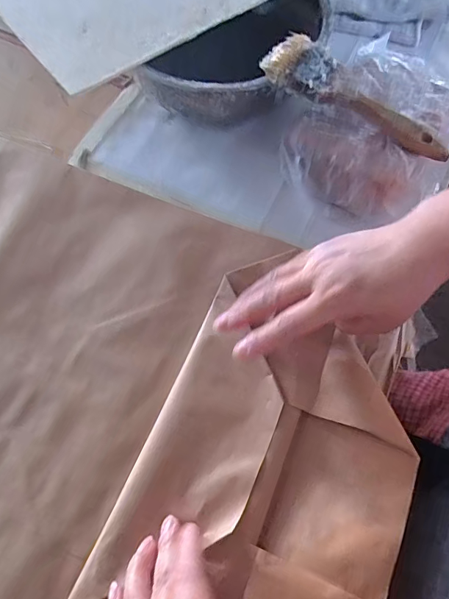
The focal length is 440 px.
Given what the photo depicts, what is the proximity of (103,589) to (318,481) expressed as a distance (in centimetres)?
15.0

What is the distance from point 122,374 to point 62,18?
33.1 centimetres

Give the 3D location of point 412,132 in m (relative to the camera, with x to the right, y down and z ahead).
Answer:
(0.160, -0.142, 0.361)

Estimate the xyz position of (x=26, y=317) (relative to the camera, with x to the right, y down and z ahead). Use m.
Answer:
(-0.157, 0.014, 0.362)

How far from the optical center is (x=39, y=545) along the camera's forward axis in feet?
0.959

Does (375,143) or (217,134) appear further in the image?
(217,134)

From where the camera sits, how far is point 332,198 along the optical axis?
399mm

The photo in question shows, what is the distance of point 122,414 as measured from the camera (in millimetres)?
329

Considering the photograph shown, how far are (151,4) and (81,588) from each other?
480 millimetres

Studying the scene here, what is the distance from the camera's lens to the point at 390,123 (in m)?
0.361

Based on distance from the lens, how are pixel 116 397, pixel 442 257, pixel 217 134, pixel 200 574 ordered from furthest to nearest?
pixel 217 134 > pixel 116 397 > pixel 442 257 > pixel 200 574

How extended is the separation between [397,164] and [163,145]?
232mm

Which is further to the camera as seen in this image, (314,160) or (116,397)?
(314,160)

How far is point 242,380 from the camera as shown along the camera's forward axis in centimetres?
32.8

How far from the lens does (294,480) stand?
299 millimetres

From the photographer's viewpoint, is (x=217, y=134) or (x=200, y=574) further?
(x=217, y=134)

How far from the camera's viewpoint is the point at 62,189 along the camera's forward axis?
410 millimetres

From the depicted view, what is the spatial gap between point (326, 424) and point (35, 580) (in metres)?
0.213

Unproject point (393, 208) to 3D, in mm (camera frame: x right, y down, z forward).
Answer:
(149, -80, 375)

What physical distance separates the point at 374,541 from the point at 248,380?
13.2 cm

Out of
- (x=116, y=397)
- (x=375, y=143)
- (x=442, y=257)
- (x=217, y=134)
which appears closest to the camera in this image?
(x=442, y=257)

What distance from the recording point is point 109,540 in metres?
0.288

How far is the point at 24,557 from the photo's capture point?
290 millimetres
